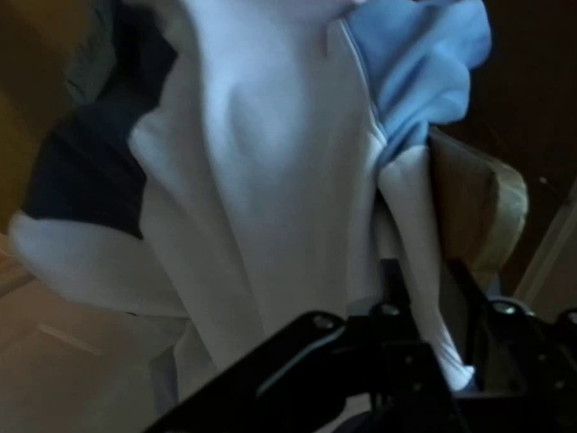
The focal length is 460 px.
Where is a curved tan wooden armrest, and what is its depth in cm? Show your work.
Position in the image: (477, 186)
Edges: (476, 149), (488, 285)
Size in pixels = √((488 − 476)² + (285 − 149)²) = 137 px
True size ≈ 6.4 cm
Distance from the camera = focal length × true size / size in pixels = 460 × 6.4 / 137 = 21.5 cm
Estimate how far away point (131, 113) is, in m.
0.464
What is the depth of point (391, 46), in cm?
37.4
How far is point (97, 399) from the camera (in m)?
1.150
